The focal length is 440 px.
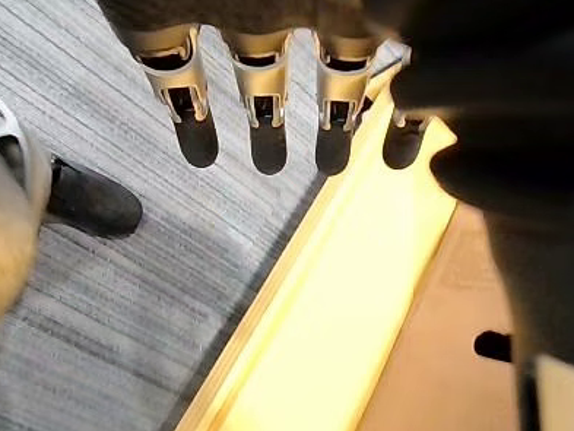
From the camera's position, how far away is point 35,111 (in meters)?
0.505

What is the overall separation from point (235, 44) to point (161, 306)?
1.611 feet

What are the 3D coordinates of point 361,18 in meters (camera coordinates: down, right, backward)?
(-0.032, 0.012, -0.073)

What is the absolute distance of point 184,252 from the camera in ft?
1.841

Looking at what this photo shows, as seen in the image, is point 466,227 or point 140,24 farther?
point 466,227

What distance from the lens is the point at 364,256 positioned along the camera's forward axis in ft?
1.474

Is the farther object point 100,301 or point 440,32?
point 100,301

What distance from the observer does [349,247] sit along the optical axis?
17.48 inches

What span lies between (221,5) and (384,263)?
0.406 m

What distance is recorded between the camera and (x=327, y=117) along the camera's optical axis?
0.509 feet

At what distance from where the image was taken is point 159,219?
0.552 metres

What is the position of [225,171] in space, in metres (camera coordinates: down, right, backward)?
(-0.059, -0.082, -0.594)

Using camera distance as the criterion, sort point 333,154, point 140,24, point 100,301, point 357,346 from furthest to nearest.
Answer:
1. point 100,301
2. point 357,346
3. point 333,154
4. point 140,24

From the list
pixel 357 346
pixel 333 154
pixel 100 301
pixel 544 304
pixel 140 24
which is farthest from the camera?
pixel 100 301

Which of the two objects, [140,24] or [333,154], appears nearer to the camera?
[140,24]

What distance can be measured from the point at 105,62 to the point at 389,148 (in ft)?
1.584

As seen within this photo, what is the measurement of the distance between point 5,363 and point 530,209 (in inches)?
21.80

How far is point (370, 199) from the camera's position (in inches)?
18.17

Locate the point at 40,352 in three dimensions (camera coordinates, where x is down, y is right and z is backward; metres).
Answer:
(0.151, -0.270, -0.483)

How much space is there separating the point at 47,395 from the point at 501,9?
56.6 cm

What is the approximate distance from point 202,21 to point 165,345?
1.687 feet

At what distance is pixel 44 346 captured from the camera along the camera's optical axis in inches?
19.12

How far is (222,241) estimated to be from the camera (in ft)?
1.921
